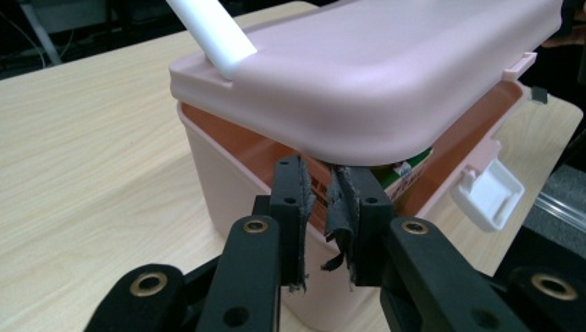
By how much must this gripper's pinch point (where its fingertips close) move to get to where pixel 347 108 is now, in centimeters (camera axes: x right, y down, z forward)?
(0.9, -2.7, -1.1)

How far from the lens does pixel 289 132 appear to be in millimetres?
116

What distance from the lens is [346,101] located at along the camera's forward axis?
0.353 ft

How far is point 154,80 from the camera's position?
1.440 ft

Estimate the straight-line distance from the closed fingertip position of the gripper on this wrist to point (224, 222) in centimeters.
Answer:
14.0

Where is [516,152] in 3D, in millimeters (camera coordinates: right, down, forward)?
(271, -16, 362)

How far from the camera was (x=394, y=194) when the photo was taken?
227 millimetres

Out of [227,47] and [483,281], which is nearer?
[483,281]

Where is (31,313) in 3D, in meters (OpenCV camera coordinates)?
(-0.188, 0.105, 0.214)

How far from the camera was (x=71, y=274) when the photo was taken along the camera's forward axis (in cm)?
23.5

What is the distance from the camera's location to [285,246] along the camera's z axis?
0.256 feet

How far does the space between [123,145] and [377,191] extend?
1.105 ft

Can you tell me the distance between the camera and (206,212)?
282 millimetres

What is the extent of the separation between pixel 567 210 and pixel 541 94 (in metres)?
0.977

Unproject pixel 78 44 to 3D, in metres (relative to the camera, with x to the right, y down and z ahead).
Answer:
(-1.254, -0.707, 1.733)

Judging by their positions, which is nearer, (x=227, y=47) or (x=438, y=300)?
(x=438, y=300)

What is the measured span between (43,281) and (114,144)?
0.158 metres

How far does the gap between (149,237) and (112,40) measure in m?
1.853

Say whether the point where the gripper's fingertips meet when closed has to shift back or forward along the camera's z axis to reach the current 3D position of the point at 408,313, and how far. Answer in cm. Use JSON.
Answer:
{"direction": "back", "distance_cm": 4.5}

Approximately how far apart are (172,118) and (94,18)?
1.500 meters

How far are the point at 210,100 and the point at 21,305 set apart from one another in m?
0.212

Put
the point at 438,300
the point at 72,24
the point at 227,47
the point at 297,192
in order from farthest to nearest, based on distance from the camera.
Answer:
the point at 72,24
the point at 227,47
the point at 297,192
the point at 438,300

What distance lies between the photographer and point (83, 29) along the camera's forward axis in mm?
1703

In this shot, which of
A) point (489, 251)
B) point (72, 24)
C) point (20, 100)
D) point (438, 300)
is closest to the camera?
point (438, 300)

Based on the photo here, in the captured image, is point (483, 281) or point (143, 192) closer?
point (483, 281)

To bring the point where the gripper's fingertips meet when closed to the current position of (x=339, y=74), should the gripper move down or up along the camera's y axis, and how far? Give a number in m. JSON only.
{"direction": "up", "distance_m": 0.039}

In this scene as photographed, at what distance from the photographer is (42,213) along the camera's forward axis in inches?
10.69
